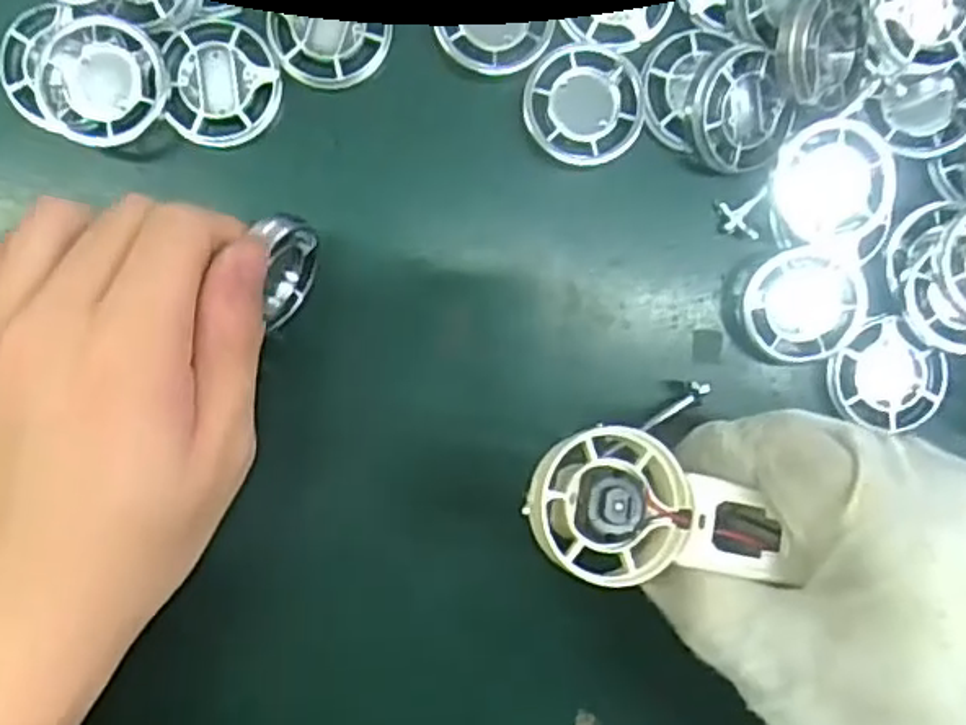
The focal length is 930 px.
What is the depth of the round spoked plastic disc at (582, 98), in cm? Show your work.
Edges: (582, 43), (582, 168)
Physical size ≈ 4.0 cm
Apparent size = 168 - 43 = 125 px
Depth = focal length * physical size / apparent size = 930 * 4.0 / 125 = 29.8 cm
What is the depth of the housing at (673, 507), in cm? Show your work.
Edges: (521, 511), (766, 506)
Physical size ≈ 6.2 cm
Apparent size = sqrt((766 - 521)^2 + (511 - 506)^2) = 245 px
Depth = focal length * physical size / apparent size = 930 * 6.2 / 245 = 23.5 cm
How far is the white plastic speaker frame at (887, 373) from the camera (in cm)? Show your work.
Edges: (825, 375), (949, 375)
Physical size ≈ 4.1 cm
Apparent size = 949 - 825 = 124 px
Depth = focal length * physical size / apparent size = 930 * 4.1 / 124 = 30.7 cm
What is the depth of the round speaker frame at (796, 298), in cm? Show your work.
Edges: (740, 304), (868, 304)
Physical size ≈ 4.2 cm
Apparent size = 868 - 740 = 128 px
Depth = focal length * physical size / apparent size = 930 * 4.2 / 128 = 30.5 cm
